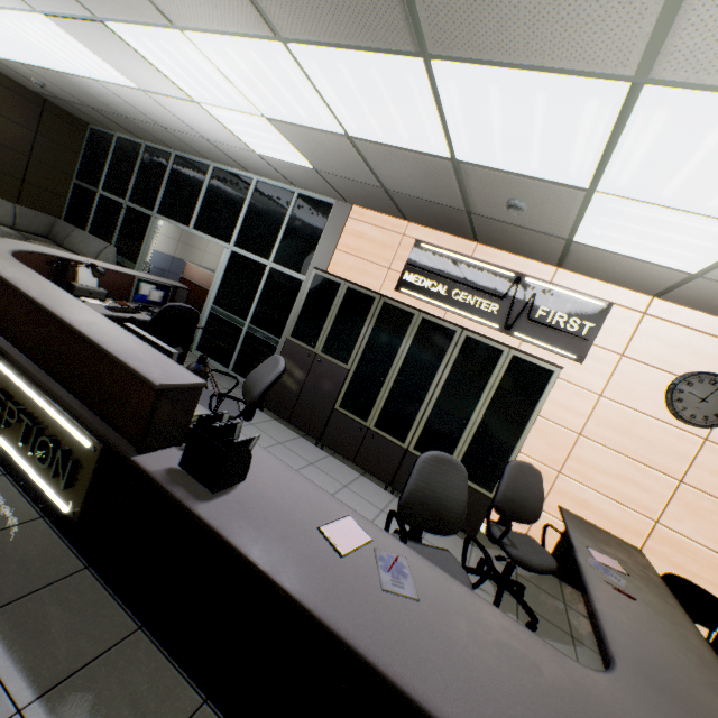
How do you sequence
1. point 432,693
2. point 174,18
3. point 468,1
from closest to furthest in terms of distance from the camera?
point 432,693 < point 468,1 < point 174,18

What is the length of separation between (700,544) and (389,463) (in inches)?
129

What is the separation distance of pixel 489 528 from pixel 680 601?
1.84m

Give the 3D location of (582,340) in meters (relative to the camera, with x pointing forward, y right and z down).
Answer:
(4.10, 2.56, -0.21)

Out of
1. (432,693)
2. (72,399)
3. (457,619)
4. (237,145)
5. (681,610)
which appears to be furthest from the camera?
(237,145)

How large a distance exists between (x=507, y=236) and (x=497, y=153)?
1.60 m

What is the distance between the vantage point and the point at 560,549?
411 cm

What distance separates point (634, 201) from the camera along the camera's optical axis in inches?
92.9

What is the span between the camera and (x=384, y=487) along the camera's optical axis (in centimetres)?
454

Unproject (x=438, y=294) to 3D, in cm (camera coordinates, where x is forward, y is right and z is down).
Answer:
(477, 105, -86)

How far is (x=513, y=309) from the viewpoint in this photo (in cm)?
440

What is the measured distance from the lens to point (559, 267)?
424cm

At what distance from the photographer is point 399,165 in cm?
330

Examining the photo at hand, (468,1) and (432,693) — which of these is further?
(468,1)

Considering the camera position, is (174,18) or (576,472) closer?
(174,18)

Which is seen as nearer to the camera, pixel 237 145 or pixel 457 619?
pixel 457 619

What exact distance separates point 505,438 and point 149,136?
7795 mm

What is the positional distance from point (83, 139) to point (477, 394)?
9958 millimetres

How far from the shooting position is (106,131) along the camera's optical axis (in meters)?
7.72

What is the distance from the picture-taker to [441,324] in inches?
167

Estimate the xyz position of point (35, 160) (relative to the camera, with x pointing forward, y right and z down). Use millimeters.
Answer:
(7473, -6737, -4122)

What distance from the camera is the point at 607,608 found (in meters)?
2.40

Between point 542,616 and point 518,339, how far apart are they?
2838 millimetres
